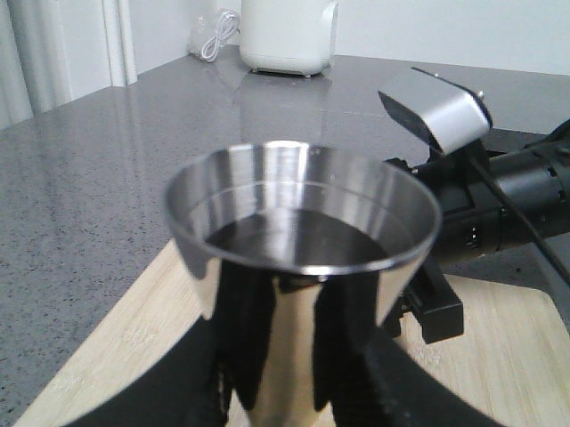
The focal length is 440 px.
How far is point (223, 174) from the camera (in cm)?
9.5
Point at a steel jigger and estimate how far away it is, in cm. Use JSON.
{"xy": [303, 268], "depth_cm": 5.7}
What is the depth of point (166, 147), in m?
0.560
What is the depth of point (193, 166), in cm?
8.8
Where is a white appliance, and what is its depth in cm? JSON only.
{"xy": [289, 36], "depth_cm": 91.6}
